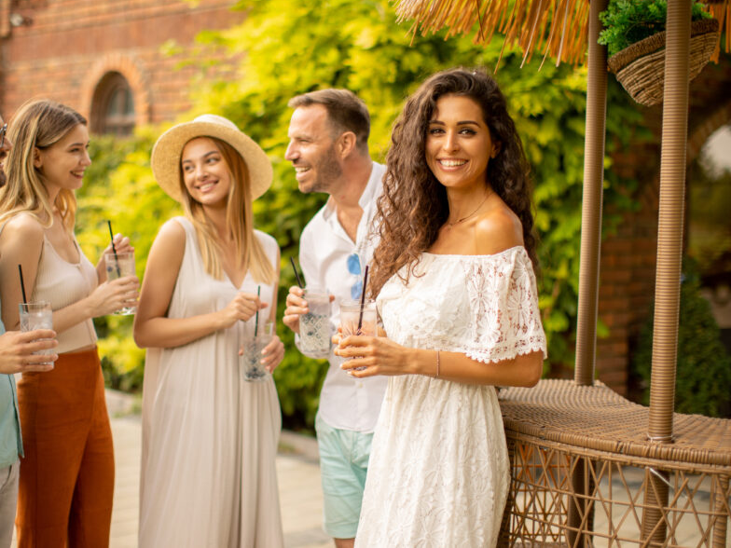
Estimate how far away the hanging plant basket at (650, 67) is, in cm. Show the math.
Edge pixels: (616, 79), (718, 23)
Real size ≈ 36.0 cm
Size in pixels = √((718 − 616)² + (79 − 23)²) = 116 px
Focal length ≈ 810 px
Distance = focal length × real size / size in pixels = 810 × 36.0 / 116 = 251.4 cm
